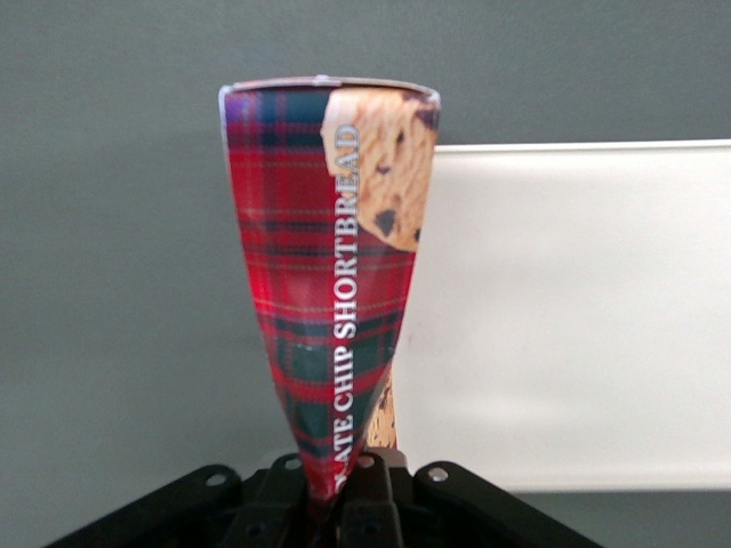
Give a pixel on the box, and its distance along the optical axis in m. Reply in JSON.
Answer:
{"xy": [331, 287], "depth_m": 0.089}

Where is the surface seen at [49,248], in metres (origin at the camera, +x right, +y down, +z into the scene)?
(-0.205, -0.020, 0.283)

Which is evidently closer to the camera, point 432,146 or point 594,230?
point 432,146

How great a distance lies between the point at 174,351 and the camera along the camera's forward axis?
314 millimetres

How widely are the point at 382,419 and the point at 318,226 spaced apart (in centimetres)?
10.4

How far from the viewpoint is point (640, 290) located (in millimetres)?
286

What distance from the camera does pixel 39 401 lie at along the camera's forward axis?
33.5 cm

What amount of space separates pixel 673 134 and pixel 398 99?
0.788 ft

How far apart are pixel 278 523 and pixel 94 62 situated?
25.8 centimetres

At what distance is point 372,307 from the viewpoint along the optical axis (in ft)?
0.307

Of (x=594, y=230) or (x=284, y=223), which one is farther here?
(x=594, y=230)

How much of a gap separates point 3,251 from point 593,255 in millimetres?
376

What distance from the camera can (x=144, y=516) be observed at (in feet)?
0.312

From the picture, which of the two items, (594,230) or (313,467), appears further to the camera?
(594,230)

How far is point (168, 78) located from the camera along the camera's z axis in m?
0.240

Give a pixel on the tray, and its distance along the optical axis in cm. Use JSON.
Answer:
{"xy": [571, 320], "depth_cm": 29.5}

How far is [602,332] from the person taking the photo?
0.299 meters

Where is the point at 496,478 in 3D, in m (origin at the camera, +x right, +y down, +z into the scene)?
(0.102, 0.160, 0.353)

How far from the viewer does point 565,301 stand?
28.9cm
